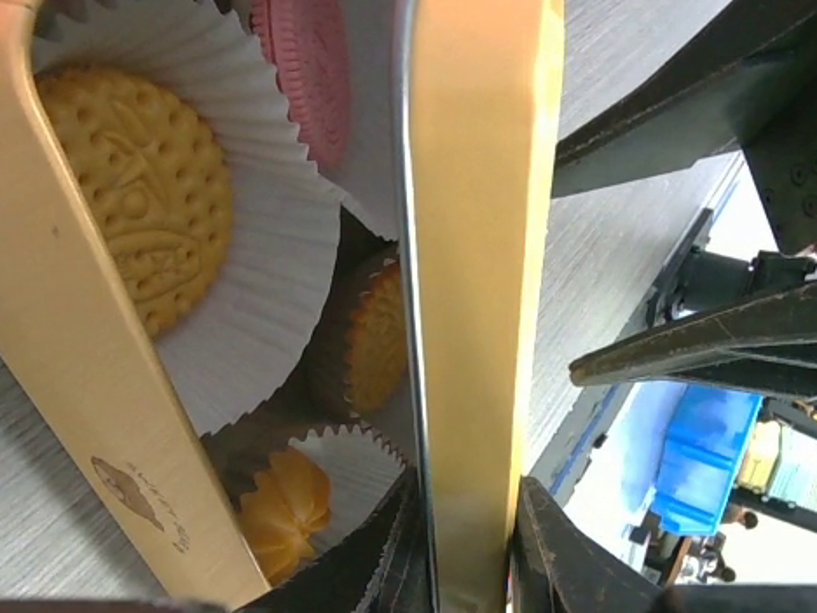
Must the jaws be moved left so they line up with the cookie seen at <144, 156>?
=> Yes
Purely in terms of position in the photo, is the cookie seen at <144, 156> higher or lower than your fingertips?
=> Higher
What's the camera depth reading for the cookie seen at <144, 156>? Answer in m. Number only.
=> 0.134
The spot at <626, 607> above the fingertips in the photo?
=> No
